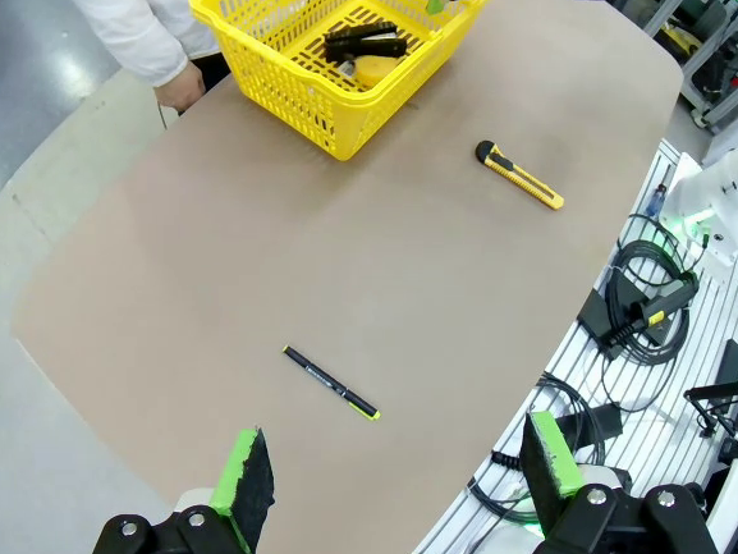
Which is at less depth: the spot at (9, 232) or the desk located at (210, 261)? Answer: The desk located at (210, 261), by the look of it.
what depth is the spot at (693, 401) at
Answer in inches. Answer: About 24.9 in from the camera.
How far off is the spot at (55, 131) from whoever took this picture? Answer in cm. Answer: Depth: 153.4 cm.
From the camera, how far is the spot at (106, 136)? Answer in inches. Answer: The camera is 61.0 in from the spot at (106, 136).
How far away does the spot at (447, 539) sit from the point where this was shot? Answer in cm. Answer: Depth: 61.4 cm.
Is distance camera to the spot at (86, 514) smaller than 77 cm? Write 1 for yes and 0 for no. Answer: 0
